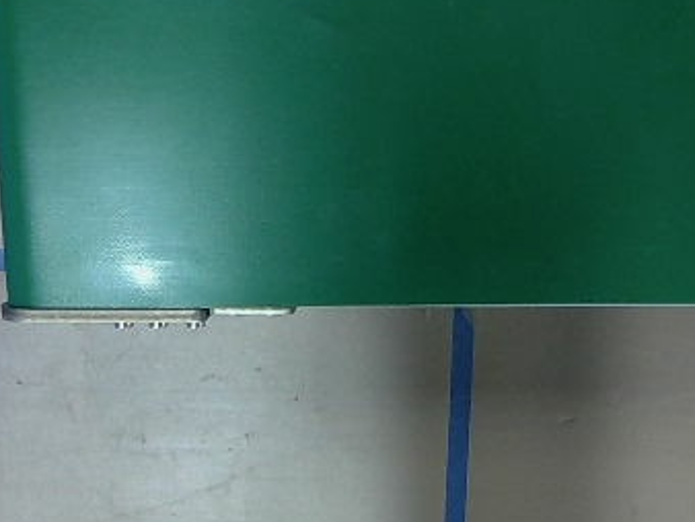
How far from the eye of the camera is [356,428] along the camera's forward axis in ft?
1.490

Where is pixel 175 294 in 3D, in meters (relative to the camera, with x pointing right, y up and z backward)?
(-0.067, -0.013, -0.374)

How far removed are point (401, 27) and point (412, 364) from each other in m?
0.164

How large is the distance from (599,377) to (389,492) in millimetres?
116

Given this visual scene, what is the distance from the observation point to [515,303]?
37.3cm

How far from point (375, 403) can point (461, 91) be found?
0.535ft

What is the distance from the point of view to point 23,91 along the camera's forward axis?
36.5 centimetres

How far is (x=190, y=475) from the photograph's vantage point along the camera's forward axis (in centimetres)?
45.9

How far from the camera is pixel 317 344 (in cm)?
44.9

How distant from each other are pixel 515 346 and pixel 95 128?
213 mm

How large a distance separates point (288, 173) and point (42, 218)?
9.6 centimetres

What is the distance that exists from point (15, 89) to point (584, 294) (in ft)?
0.759

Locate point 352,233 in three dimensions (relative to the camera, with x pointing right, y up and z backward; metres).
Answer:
(0.002, 0.011, -0.370)

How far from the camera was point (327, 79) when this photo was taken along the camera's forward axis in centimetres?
36.3

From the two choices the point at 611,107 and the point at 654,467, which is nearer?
the point at 611,107

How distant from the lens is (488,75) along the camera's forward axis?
362 mm

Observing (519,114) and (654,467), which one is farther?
(654,467)

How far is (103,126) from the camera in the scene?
366 mm

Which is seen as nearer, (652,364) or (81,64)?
(81,64)

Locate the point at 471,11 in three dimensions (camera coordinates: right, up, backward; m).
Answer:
(0.047, 0.093, -0.358)

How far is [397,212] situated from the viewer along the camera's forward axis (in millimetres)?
369
